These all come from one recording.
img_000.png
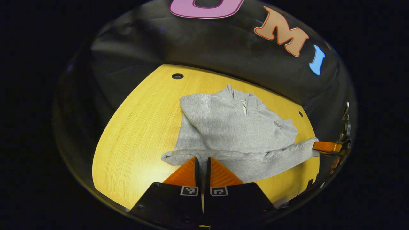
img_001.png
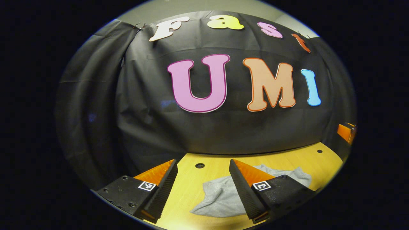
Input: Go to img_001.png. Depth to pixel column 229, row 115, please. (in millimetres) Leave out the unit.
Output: 459
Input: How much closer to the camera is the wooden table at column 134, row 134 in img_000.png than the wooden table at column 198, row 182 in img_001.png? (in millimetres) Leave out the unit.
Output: 158
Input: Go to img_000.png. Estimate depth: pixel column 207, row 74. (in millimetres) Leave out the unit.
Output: 463
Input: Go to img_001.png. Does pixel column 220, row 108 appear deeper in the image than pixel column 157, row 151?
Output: no
